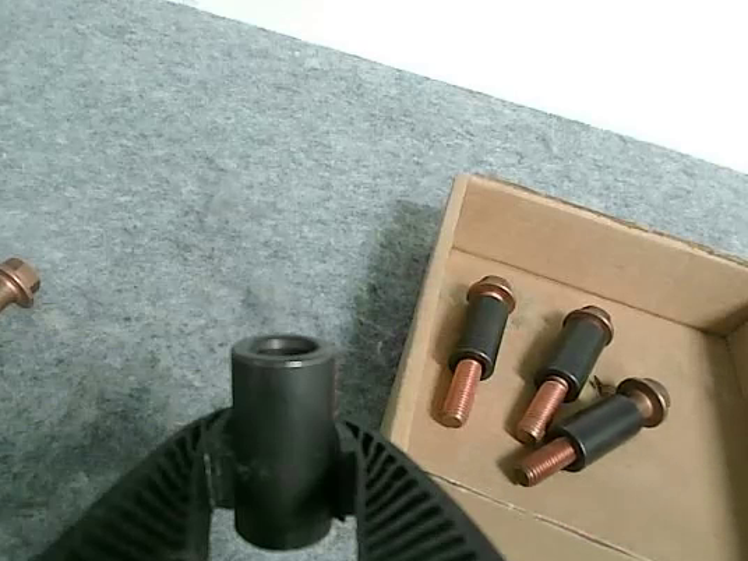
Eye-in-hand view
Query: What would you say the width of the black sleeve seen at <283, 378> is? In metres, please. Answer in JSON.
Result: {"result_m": 0.022}
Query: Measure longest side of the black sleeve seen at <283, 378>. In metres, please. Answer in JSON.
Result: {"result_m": 0.039}
